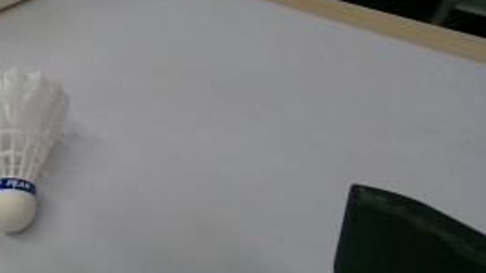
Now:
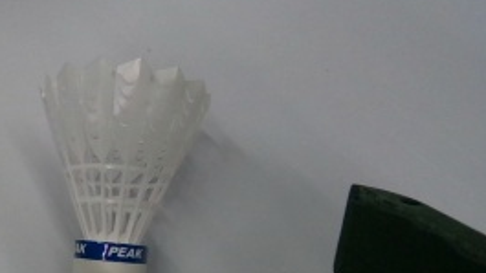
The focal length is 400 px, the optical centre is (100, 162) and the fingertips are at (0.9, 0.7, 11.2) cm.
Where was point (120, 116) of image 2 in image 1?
[7, 99]
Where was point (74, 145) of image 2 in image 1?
out of view
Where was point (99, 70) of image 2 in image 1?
out of view
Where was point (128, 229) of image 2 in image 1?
[19, 171]
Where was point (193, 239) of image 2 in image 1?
[73, 195]
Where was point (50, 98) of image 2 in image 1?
out of view
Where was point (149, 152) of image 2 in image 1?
[28, 121]
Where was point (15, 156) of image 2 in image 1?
out of view
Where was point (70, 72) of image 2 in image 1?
out of view
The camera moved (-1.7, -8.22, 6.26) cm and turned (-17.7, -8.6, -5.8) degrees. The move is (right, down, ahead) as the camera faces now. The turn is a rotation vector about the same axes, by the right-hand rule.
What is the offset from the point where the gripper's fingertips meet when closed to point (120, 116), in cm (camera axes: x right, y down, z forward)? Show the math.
Match in image 1: (7, 99)
Lens distortion: small
With the camera's turn undone = (7, 99) rotated by (17.7, 8.6, 5.8) degrees = (76, -43)
Disparity in y = -43 − 116 = -159 px
Pixels from centre = -43 − 162 = -205 px
Depth = (focal length × move down − pixels from centre × move ahead) / disparity = (400 × (-8.22) − (-205) × 6.26) / (-159) = (-3288 − (-1283.3)) / (-159) = -2004.7 / (-159) = 12.6 cm
Right of the camera = (x − centre x) × depth / focal length = (120 − 100) × 12.6 / 400 = 0.6 cm
Down from the camera = (y − centre y) × depth / focal length = (116 − 162) × 12.6 / 400 = -1.4 cm
From the fingertips = (right, down, depth) − fingertips = (0.6, -1.4, 12.6) − (0.9, 0.7, 11.2) = (-0.3, -2.1, 1.4) cm
Would the fingertips close on that exact spot? no
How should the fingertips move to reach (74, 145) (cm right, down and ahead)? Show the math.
Match in image 1: out of view, so can't triangulate
Depth by eye ≈ 13.5 cm
Right of the camera = (x − centre x) × depth / focal length = (74 − 100) × 13.5 / 400 = -0.9 cm
Down from the camera = (y − centre y) × depth / focal length = (145 − 162) × 13.5 / 400 = -0.6 cm
From the fingertips = (right, down, depth) − fingertips = (-0.9, -0.6, 13.5) − (0.9, 0.7, 11.2) = (-1.8, -1.3, 2.3) cm
Would the fingertips close on that exact spot? no
